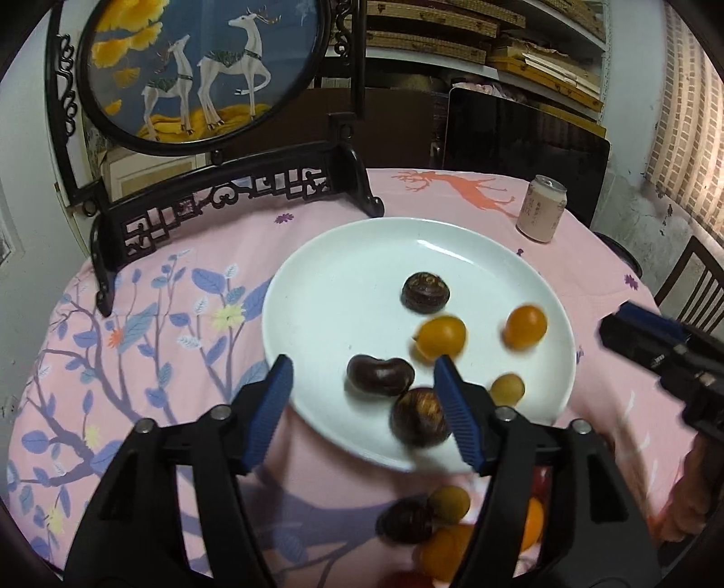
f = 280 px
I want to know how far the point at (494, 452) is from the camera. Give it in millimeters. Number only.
62
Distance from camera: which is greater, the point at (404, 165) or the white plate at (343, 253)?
point at (404, 165)
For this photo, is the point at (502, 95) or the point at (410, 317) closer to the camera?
point at (410, 317)
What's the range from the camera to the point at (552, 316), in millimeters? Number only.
211
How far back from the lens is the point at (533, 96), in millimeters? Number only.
899
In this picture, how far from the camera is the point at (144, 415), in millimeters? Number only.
150
